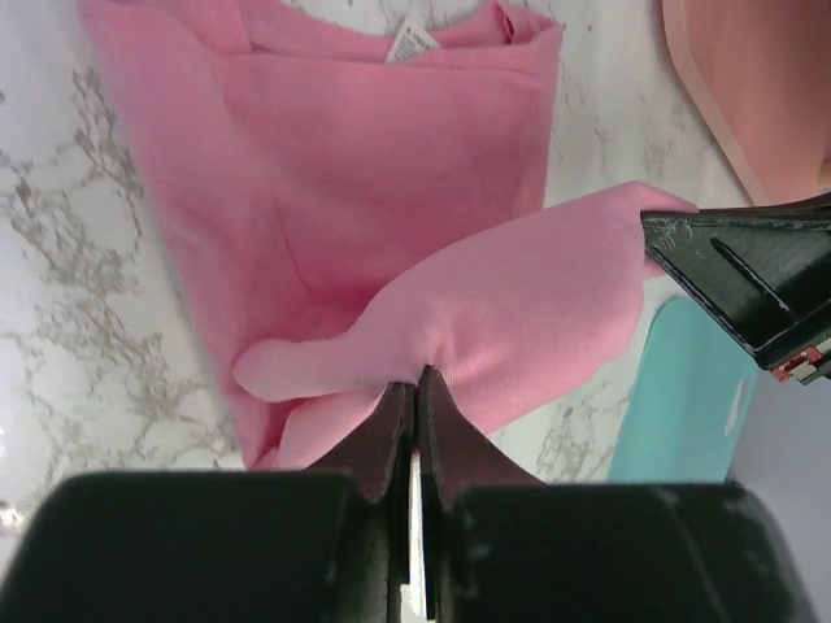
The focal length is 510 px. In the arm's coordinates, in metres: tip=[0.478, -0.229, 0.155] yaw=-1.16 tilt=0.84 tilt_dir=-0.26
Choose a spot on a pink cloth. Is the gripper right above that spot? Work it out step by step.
Pink cloth: at (517, 310)
Spot straight below the gripper: (266, 296)
Error right in the picture ~ 0.048 m
Error up in the picture ~ 0.012 m (measured in the arm's xy plane; from this camera angle, the point appears below the landing spot)
Picture right, in the arm's axes = (cos(yaw), sin(yaw)) = (cos(-1.16), sin(-1.16)) = (0.399, -0.917)
Picture up, in the arm's axes = (-sin(yaw), cos(yaw)) = (0.917, 0.399)
Move = error right * picture right + error up * picture up = 0.048 * (0.399, -0.917) + 0.012 * (0.917, 0.399) = (0.030, -0.039) m
Target = tip + move = (0.478, -0.229) + (0.030, -0.039) = (0.508, -0.268) m
Length of the move = sqrt(0.030**2 + (-0.039)**2) = 0.049 m
Lined up (within 0.02 m)? 0.049 >= 0.02, so no
